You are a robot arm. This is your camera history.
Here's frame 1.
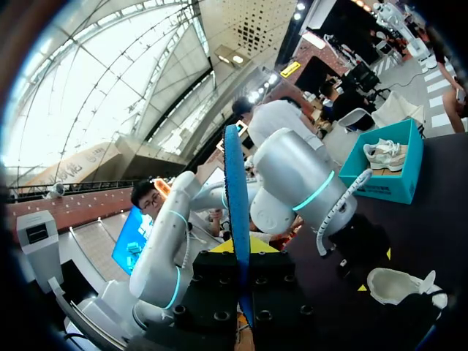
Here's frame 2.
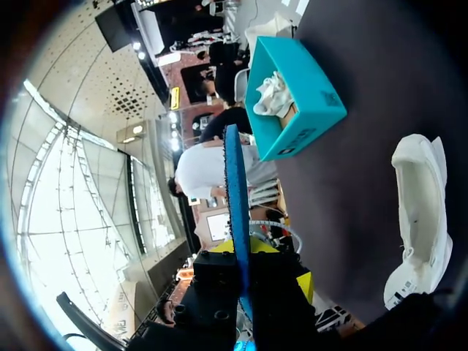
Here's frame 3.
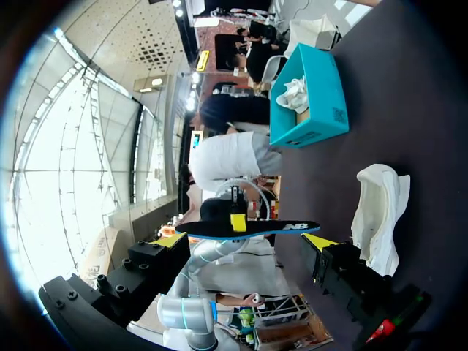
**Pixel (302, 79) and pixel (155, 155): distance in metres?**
Approximately 6.96m

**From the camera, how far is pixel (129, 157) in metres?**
Approximately 4.67m

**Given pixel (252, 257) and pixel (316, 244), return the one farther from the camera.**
Pixel (252, 257)

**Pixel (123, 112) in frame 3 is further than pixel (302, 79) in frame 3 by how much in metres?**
Approximately 3.58m

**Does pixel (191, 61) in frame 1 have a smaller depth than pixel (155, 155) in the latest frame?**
Yes

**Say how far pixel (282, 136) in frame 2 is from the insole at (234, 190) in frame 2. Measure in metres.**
Approximately 0.32m

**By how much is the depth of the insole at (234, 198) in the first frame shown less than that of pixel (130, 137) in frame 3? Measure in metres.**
4.53m

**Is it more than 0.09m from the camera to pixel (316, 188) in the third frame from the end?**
Yes

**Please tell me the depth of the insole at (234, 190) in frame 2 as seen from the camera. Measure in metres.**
Approximately 0.08m

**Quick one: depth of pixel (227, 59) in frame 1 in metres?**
Approximately 4.89m

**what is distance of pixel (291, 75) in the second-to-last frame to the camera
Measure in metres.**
Approximately 0.27m

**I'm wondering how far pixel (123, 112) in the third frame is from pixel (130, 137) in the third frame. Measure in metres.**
Approximately 1.05m

